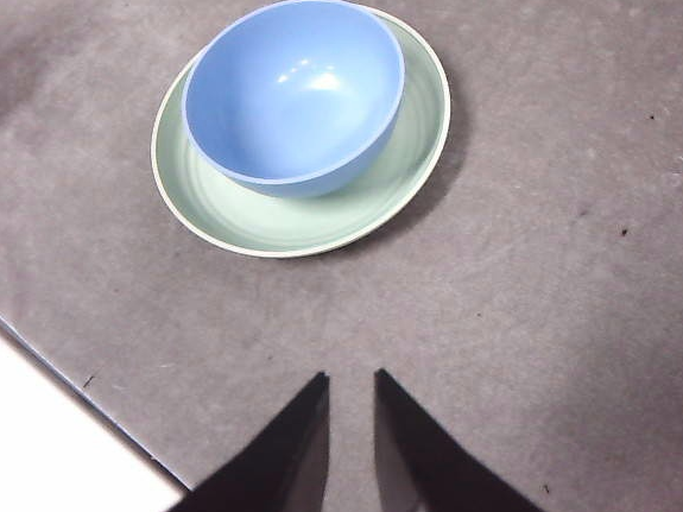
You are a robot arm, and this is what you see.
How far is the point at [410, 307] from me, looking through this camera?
313 millimeters
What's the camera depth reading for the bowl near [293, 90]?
379 millimeters
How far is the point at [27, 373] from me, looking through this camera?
343 millimeters
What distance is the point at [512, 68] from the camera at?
369 millimeters
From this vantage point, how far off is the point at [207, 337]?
331 millimeters
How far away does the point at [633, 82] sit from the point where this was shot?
347 millimeters
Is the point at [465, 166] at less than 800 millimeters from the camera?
yep
